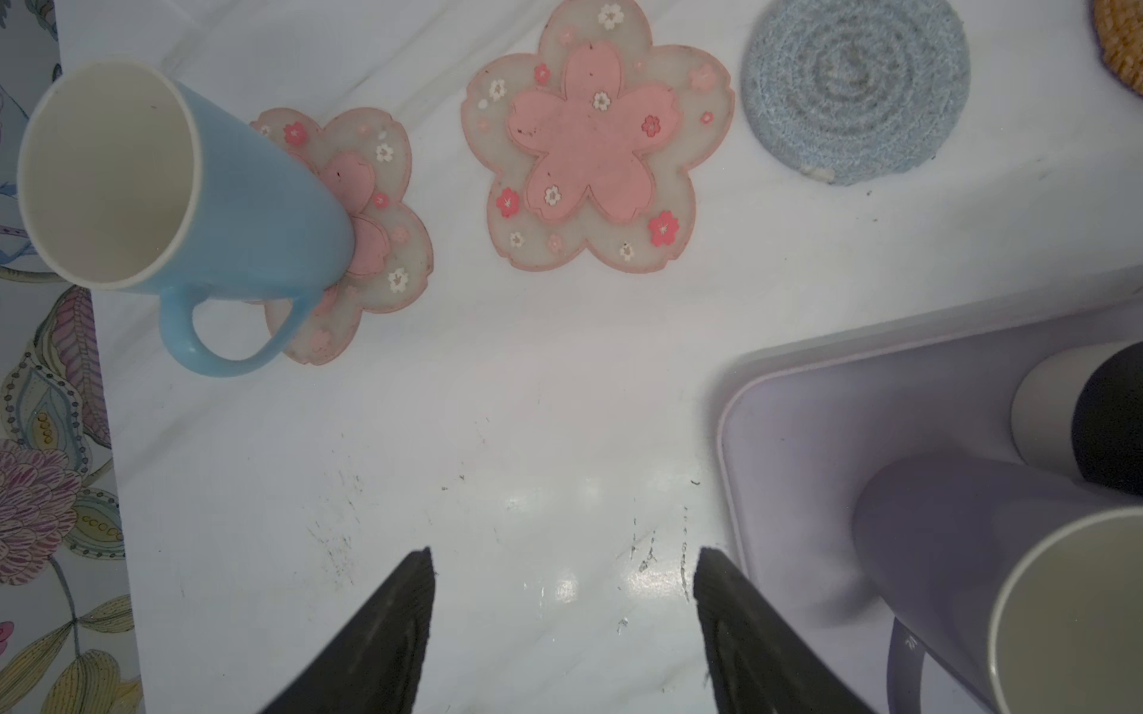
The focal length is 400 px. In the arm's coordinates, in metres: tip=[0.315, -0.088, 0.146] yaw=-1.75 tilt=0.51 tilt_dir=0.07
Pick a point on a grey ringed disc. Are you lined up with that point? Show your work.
Grey ringed disc: at (857, 87)
Going straight down, the gripper lands at: (599, 447)
Error right in the image: about 0.136 m
Error up in the image: about 0.179 m
Image right, in the arm's axes = (cos(yaw), sin(yaw)) = (cos(-1.75), sin(-1.75)) = (-0.178, -0.984)
Image up, in the arm's axes = (-sin(yaw), cos(yaw)) = (0.984, -0.178)
Move = error right * image right + error up * image up = 0.136 * (-0.178, -0.984) + 0.179 * (0.984, -0.178) = (0.152, -0.166) m
New position = tip + move = (0.315, -0.088) + (0.152, -0.166) = (0.467, -0.254) m
Length of the move = sqrt(0.152^2 + (-0.166)^2) = 0.225 m
Lined up (within 0.02 m)? 0.225 >= 0.02, so no
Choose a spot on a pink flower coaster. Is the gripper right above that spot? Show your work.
Pink flower coaster: at (395, 259)
Going straight down, the gripper lands at: (599, 447)
Error right in the image: about -0.124 m
Error up in the image: about 0.107 m
Image right, in the arm's axes = (cos(yaw), sin(yaw)) = (cos(-1.75), sin(-1.75)) = (-0.178, -0.984)
Image up, in the arm's axes = (-sin(yaw), cos(yaw)) = (0.984, -0.178)
Move = error right * image right + error up * image up = -0.124 * (-0.178, -0.984) + 0.107 * (0.984, -0.178) = (0.127, 0.103) m
New position = tip + move = (0.315, -0.088) + (0.127, 0.103) = (0.442, 0.015) m
Length of the move = sqrt(0.127^2 + 0.103^2) = 0.164 m
Lined up (within 0.02 m)? 0.164 >= 0.02, so no
